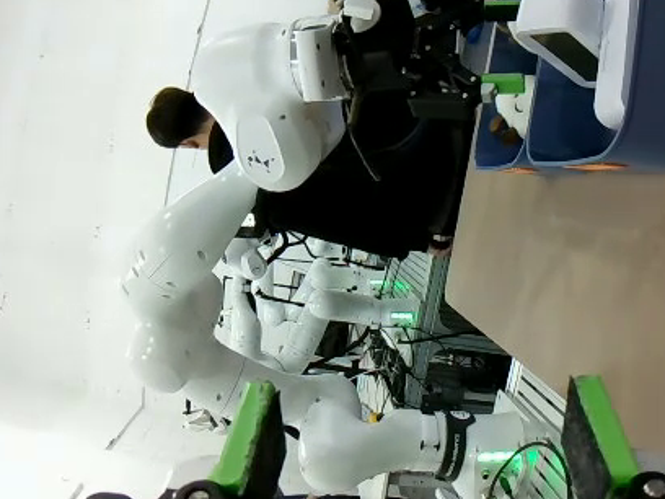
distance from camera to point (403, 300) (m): 2.27
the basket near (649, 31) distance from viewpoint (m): 0.36
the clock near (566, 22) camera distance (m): 0.44
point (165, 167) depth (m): 4.92
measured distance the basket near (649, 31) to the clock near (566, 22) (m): 0.09
